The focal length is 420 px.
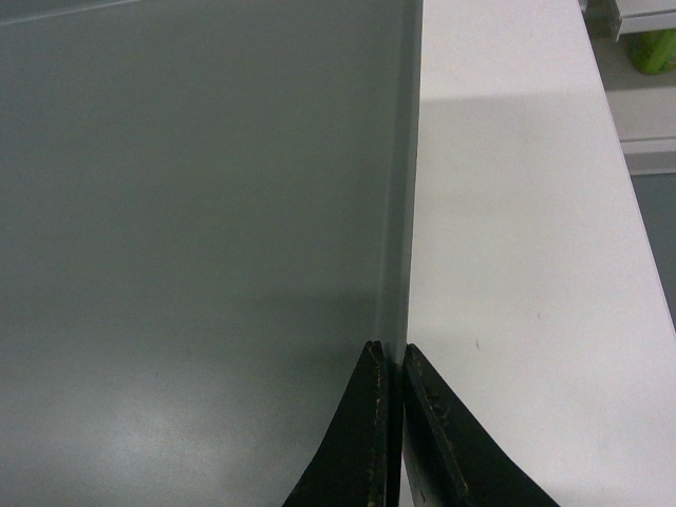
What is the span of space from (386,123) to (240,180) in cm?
5.2

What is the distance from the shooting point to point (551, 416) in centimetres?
20.4

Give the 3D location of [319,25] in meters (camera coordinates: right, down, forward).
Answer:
(-0.010, -0.091, 0.163)

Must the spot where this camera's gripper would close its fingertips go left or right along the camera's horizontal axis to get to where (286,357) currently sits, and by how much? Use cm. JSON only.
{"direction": "left", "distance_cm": 2.4}

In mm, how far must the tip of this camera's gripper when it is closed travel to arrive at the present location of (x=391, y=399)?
16

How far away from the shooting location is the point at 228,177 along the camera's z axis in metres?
0.14

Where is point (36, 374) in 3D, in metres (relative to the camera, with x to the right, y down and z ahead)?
(-0.094, 0.034, 0.128)

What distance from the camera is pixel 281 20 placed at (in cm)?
17.1

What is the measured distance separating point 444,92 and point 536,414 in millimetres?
224

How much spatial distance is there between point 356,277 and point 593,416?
0.16 meters

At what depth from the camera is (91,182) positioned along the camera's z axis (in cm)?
15.2

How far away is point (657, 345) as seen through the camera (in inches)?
8.21

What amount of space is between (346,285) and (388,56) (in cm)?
9.0

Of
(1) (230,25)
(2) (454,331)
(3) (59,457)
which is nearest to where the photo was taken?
(3) (59,457)

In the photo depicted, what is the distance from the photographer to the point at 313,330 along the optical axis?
11.3 centimetres

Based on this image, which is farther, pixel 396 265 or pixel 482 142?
pixel 482 142

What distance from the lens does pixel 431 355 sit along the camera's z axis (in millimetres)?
228

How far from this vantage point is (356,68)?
15.0 cm

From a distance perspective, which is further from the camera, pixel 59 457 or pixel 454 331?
pixel 454 331

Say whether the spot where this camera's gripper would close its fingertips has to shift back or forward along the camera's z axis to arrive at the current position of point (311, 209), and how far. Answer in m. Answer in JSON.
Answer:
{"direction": "forward", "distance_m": 0.027}

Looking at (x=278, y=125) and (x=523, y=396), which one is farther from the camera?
(x=523, y=396)

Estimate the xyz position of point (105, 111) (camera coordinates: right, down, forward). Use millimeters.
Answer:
(-96, -60, 168)

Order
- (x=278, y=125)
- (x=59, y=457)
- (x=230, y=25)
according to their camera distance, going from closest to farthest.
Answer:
1. (x=59, y=457)
2. (x=278, y=125)
3. (x=230, y=25)

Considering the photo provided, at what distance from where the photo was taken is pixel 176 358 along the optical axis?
0.12 metres

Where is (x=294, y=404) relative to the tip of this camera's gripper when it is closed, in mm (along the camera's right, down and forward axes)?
(-22, 13, 6)

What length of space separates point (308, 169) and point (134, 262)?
6.2 cm

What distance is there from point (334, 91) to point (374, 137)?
0.076 feet
